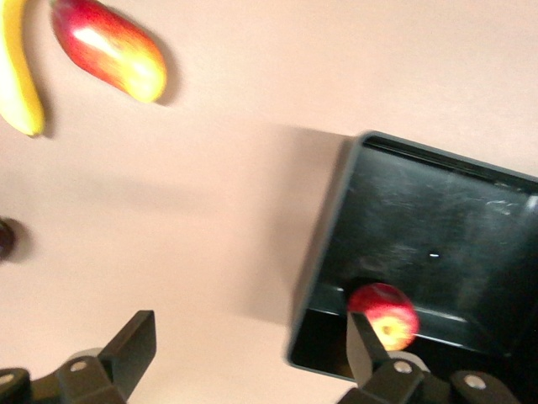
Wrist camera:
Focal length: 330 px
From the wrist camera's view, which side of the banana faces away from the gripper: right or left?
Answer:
Left.
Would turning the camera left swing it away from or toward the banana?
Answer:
Toward.
